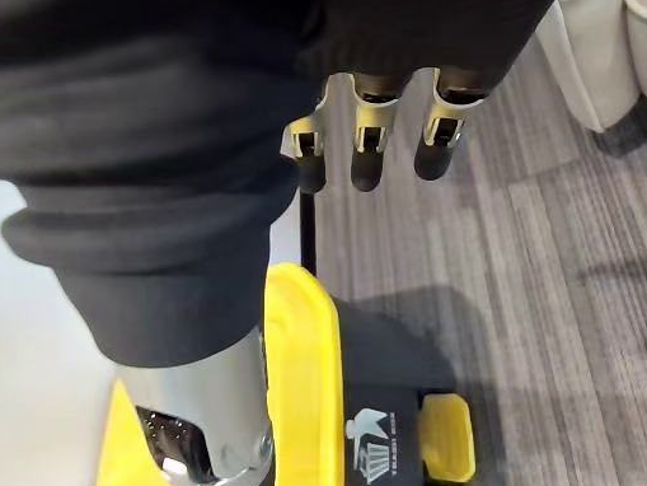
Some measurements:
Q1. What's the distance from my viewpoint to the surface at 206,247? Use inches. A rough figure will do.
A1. 2in

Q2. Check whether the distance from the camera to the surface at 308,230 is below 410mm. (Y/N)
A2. N

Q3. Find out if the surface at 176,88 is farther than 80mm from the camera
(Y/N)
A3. N

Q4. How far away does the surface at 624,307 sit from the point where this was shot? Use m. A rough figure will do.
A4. 0.55m

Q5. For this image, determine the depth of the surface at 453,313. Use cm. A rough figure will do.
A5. 68cm

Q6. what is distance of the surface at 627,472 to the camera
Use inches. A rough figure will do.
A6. 19in

